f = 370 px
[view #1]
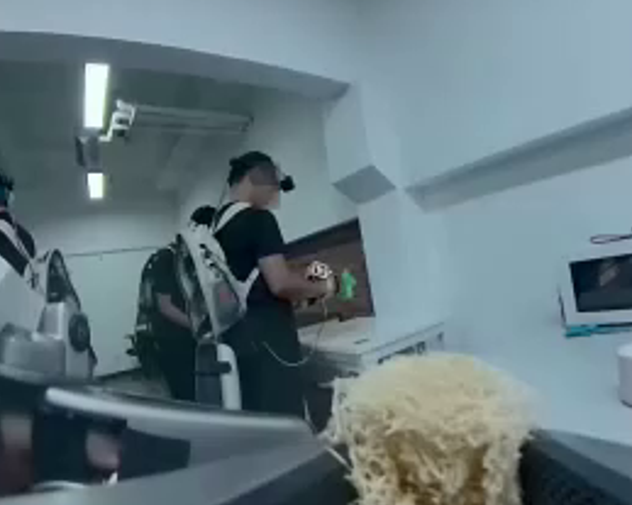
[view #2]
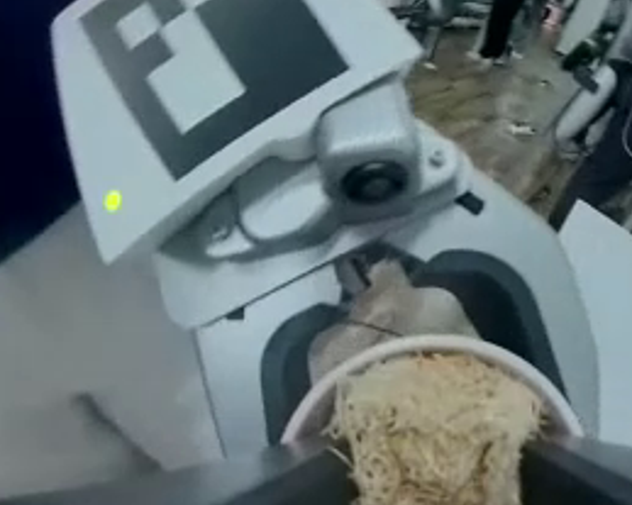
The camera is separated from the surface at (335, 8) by 0.1 meters.
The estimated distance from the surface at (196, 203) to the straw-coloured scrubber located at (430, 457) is 0.1 meters.
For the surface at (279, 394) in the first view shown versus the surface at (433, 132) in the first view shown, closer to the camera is the surface at (279, 394) in the first view shown.
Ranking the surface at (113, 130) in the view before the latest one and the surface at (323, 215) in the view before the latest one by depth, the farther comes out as the surface at (113, 130) in the view before the latest one.
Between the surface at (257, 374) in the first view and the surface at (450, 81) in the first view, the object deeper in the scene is the surface at (450, 81) in the first view.
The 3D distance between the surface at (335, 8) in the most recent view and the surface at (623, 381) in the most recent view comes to 0.4 meters.
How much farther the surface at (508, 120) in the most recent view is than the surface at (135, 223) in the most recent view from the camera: 2.5 meters.
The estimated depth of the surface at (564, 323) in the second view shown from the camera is 0.1 meters.
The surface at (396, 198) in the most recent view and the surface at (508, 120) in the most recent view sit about 3.1 meters from each other.
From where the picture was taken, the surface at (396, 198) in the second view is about 0.1 meters away.
